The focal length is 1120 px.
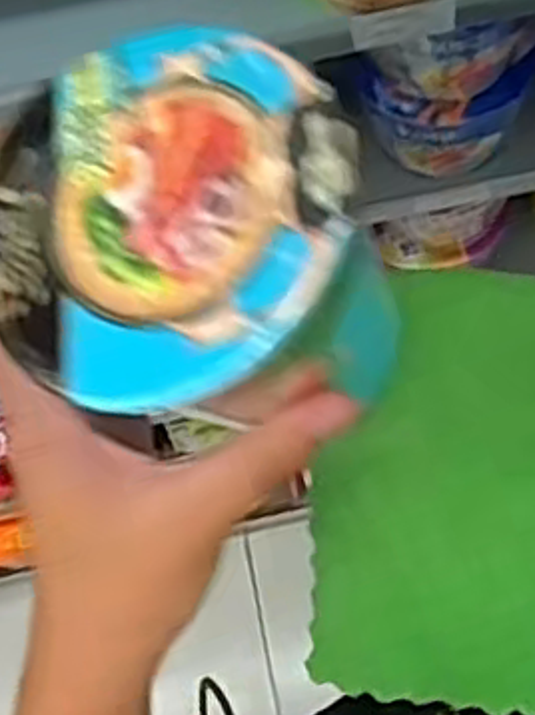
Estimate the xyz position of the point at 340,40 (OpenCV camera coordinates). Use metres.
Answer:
(0.036, -0.158, 0.552)

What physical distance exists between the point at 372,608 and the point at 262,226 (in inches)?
6.69

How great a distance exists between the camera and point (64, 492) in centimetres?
35.3

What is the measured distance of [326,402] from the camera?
0.34 m

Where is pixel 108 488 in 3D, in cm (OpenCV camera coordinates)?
(-4.7, 3.9, 34.7)

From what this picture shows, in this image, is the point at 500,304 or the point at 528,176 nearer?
the point at 500,304

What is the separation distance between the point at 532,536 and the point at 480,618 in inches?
1.35

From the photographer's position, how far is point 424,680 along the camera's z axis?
397mm

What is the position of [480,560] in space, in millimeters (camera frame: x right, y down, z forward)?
(75, 72, 396)

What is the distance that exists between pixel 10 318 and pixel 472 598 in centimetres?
19.1

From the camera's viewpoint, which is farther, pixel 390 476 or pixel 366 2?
pixel 366 2

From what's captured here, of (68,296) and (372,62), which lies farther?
(372,62)

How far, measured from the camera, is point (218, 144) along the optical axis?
0.30 meters

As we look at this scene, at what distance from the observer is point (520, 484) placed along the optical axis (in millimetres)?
393

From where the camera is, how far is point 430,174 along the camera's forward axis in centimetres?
78.0

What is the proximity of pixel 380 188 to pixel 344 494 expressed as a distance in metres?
0.44

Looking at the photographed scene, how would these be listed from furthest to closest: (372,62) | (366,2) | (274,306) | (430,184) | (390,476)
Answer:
1. (430,184)
2. (372,62)
3. (366,2)
4. (390,476)
5. (274,306)

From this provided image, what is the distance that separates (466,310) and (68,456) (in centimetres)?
15.8

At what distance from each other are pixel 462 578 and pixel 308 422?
100 mm

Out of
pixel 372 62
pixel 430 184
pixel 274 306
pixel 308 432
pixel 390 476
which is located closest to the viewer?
pixel 274 306

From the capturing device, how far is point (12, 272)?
0.31 metres

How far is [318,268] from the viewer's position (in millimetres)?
277

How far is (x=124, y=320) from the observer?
294mm
